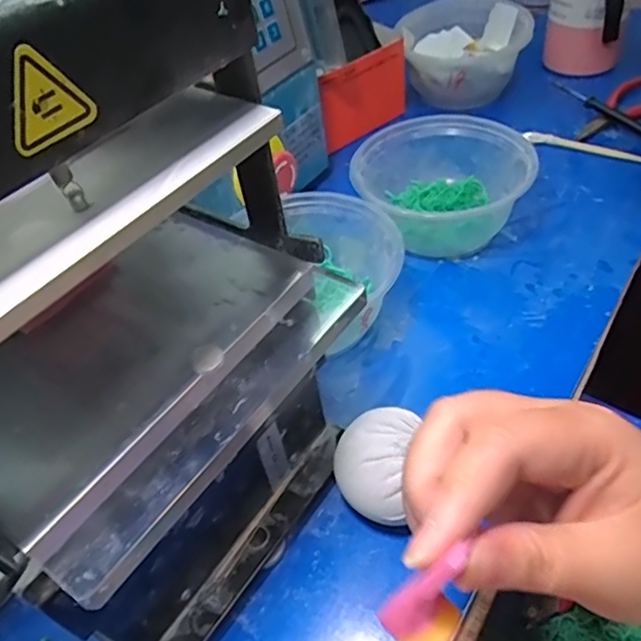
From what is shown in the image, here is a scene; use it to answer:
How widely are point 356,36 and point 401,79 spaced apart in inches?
2.94

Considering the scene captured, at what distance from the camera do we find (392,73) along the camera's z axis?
560mm

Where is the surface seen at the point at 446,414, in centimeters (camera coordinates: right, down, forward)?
(4.1, 3.1, 18.2)

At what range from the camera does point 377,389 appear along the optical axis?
1.212 feet

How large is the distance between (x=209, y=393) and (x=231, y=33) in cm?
10.8

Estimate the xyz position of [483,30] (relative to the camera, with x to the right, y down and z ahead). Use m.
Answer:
(0.175, -0.311, 0.617)

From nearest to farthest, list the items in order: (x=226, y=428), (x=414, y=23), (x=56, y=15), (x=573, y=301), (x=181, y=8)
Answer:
(x=56, y=15), (x=181, y=8), (x=226, y=428), (x=573, y=301), (x=414, y=23)

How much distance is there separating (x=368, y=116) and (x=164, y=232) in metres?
0.363

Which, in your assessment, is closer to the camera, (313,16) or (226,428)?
(226,428)

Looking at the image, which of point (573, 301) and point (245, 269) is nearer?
point (245, 269)

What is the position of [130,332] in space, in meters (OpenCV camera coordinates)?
(-0.070, 0.005, 0.214)

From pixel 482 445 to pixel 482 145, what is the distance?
1.187 ft

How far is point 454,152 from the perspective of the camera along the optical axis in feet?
1.594

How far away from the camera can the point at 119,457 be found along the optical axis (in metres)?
0.177

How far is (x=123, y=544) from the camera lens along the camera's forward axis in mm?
157

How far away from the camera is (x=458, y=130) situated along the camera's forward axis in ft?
1.536

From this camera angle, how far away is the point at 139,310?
222 mm

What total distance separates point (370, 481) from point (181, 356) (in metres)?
0.135

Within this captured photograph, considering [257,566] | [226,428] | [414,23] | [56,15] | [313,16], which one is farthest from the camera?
[414,23]

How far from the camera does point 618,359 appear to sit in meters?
0.992

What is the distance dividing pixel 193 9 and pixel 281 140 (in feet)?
1.005

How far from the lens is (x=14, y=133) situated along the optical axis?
128mm

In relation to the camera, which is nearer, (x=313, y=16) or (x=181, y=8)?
(x=181, y=8)
